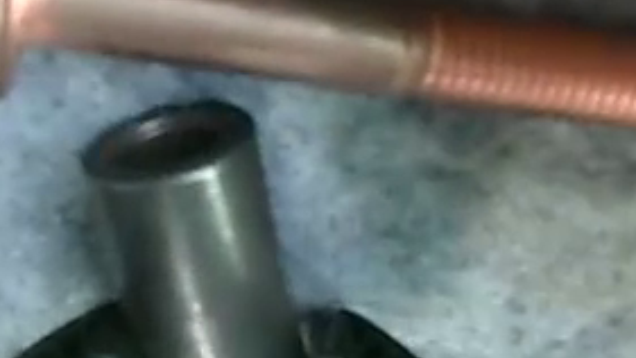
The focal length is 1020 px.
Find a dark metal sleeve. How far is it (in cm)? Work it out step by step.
Location: (198, 268)
Endpoints: (124, 300), (280, 254)
Size in pixels = sqrt((280 - 124)^2 + (300 - 254)^2) = 163 px
Physical size ≈ 1.7 cm
Depth = focal length * physical size / size in pixels = 1020 * 1.7 / 163 = 10.6 cm
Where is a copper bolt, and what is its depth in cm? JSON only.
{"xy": [272, 30], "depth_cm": 9.4}
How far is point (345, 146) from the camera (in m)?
0.10
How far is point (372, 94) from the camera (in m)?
0.10
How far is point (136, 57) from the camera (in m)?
0.10
